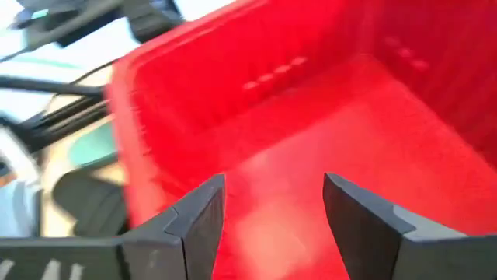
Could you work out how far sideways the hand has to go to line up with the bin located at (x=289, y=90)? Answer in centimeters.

5.8 cm right.

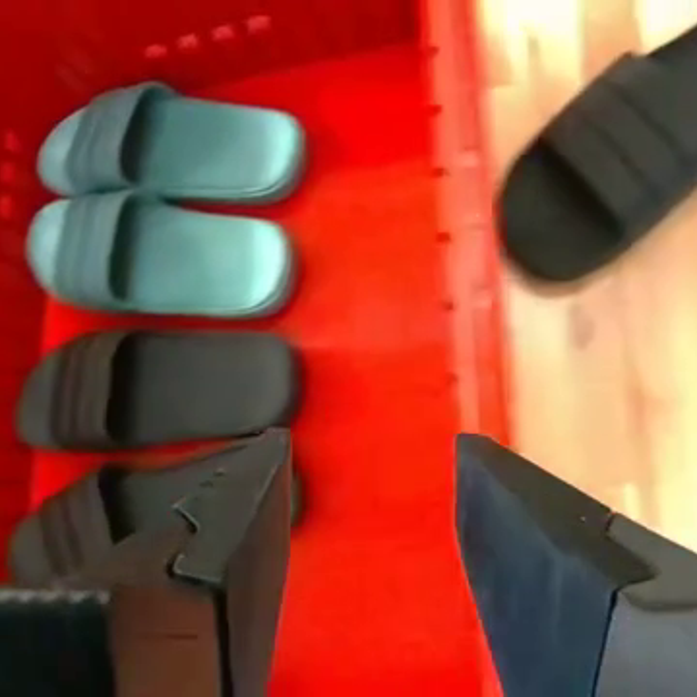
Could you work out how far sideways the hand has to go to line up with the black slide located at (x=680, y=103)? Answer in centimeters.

20.7 cm right.

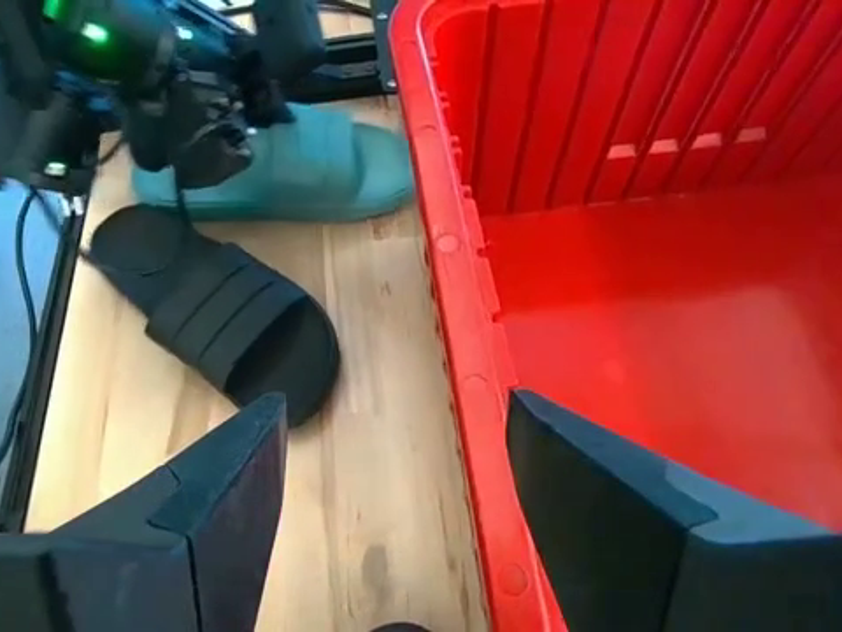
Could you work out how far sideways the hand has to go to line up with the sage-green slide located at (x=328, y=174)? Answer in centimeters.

2.7 cm left.

